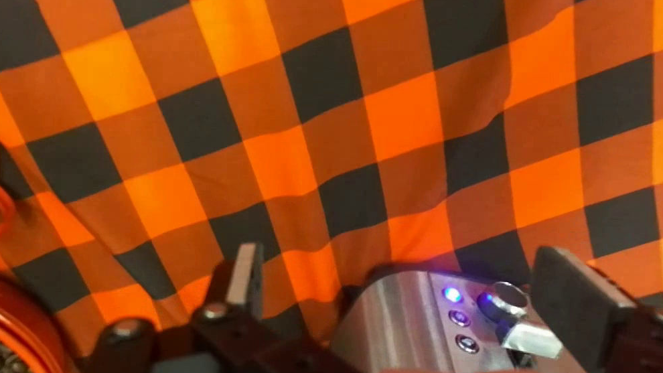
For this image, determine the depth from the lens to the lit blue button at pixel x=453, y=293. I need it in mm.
From the lens, the lit blue button at pixel x=453, y=293 is about 285 millimeters away.

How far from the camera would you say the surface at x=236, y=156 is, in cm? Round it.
The distance between the lens and the surface at x=236, y=156 is 29 centimeters.

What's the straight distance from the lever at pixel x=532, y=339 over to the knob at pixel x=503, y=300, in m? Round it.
Going straight from the lever at pixel x=532, y=339 to the knob at pixel x=503, y=300 covers 0.03 meters.

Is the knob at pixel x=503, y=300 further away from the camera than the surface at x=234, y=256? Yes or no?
no

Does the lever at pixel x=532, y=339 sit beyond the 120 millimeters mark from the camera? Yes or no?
yes

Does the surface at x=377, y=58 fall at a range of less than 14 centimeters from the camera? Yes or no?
no

